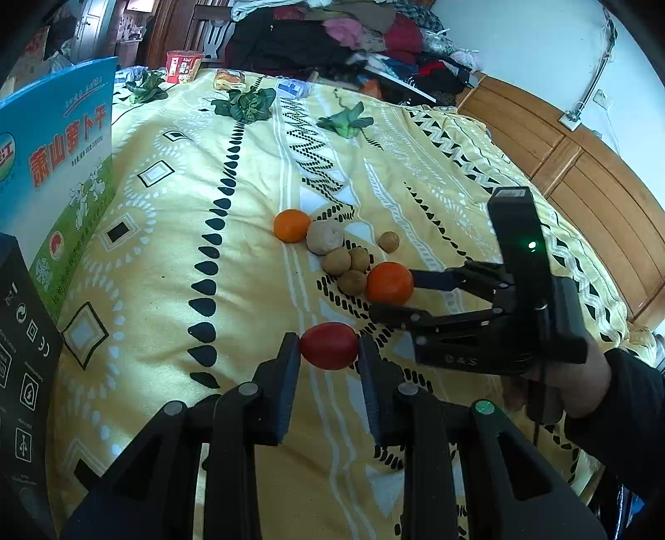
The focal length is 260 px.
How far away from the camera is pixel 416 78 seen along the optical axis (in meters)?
1.004

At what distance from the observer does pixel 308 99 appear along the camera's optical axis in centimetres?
71.8

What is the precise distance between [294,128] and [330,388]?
475 mm

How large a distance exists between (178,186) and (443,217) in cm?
38.7

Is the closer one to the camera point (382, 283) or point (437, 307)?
point (382, 283)

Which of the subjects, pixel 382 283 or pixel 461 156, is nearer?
pixel 382 283

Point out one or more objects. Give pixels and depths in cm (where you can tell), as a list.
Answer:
- red snack cup (182, 67)
- red fruit (330, 345): 10.9 cm
- black box (20, 353)
- wooden cabinet (582, 187)

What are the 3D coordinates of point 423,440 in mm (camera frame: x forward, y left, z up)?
(53, -24, -42)

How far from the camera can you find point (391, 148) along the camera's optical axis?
58.5 centimetres

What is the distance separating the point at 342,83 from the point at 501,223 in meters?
1.363

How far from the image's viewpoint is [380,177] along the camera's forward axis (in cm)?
40.4

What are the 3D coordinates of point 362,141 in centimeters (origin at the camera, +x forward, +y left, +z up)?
(50.7, -6.8, 30.0)

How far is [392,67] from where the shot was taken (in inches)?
39.85

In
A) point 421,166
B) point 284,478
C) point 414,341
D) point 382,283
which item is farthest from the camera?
point 421,166

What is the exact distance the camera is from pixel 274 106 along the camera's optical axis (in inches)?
21.03

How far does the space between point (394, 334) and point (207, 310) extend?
0.144m

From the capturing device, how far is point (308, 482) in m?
0.108

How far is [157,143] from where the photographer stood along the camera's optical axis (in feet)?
0.808
